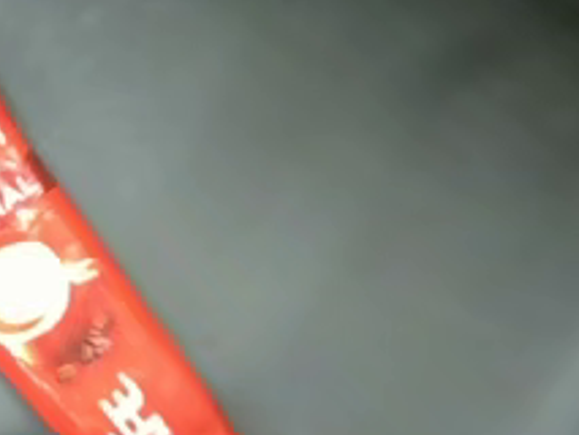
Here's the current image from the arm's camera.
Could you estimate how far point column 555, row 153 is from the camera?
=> Approximately 182 mm
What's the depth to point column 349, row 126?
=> Approximately 168 mm
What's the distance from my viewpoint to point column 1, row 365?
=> Approximately 153 mm
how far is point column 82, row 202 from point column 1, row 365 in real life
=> Approximately 33 mm
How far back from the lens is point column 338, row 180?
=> Approximately 170 mm
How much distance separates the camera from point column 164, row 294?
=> Approximately 163 mm
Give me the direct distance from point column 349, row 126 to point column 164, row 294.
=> Approximately 46 mm
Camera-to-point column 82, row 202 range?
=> Approximately 155 mm
